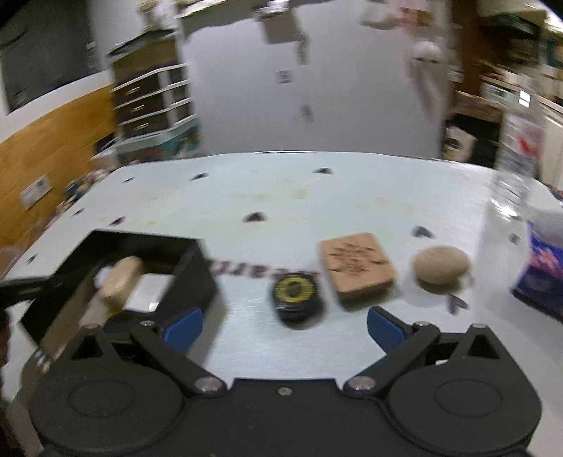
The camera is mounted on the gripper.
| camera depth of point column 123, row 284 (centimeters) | 24.4 |
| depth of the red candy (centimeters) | red candy not found |
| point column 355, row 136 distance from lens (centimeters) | 101.1 |
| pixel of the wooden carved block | column 355, row 269 |
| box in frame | yes |
